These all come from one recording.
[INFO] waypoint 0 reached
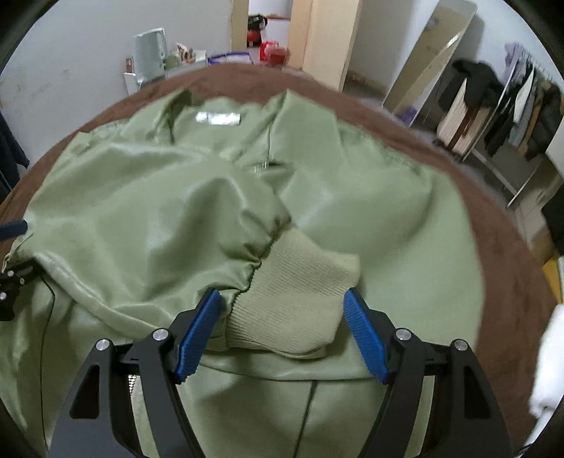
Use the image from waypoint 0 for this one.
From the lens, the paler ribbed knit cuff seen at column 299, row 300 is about 131 millimetres away.
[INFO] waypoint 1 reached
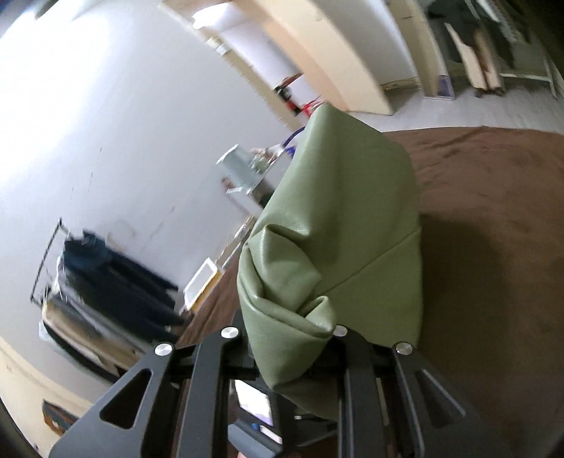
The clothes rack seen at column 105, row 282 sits 757 millimetres from the camera.
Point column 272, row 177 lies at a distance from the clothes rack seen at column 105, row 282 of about 1104 millimetres.
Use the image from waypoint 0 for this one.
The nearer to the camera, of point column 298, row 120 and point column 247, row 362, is point column 247, row 362.
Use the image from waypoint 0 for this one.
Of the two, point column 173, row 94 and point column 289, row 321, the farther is point column 173, row 94.
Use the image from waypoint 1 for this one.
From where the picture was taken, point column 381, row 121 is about 1489 millimetres away.
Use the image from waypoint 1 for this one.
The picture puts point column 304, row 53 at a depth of 1646 millimetres.
